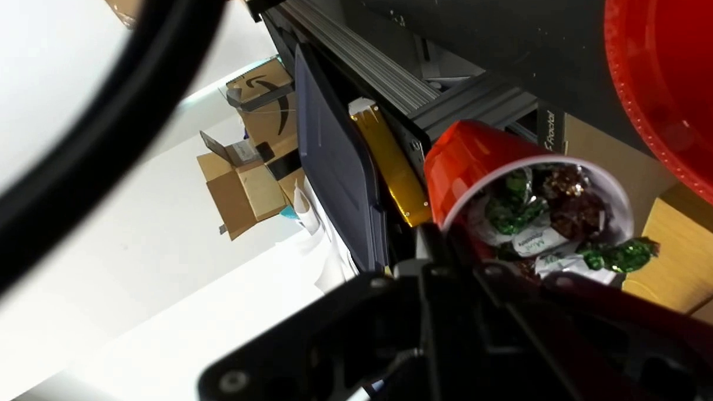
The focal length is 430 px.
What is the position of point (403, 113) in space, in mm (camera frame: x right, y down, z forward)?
(59, -108, 539)

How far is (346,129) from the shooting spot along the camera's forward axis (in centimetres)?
55.9

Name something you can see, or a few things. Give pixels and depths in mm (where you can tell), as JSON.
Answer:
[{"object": "plastic cup", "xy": [472, 153]}, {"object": "protruding green-wrapped candy", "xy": [620, 256]}, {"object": "red bowl", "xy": [669, 80], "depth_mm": 221}]

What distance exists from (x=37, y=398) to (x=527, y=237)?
2.30 m

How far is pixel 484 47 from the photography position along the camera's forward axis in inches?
17.07

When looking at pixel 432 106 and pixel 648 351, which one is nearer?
pixel 648 351

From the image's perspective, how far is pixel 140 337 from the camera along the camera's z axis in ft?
5.95

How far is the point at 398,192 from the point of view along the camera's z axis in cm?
56.0

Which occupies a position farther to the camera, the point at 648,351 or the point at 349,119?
the point at 349,119

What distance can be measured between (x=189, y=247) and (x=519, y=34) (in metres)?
1.55

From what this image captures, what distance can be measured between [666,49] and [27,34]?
1592 millimetres

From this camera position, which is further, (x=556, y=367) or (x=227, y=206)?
(x=227, y=206)

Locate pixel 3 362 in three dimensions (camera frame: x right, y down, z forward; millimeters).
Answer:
(-1317, 606, 1628)

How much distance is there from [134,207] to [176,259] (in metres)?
0.27

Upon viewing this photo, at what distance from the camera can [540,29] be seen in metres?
0.35

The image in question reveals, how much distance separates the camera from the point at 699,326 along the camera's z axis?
0.10 m

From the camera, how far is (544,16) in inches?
13.24

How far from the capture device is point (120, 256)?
1.60m
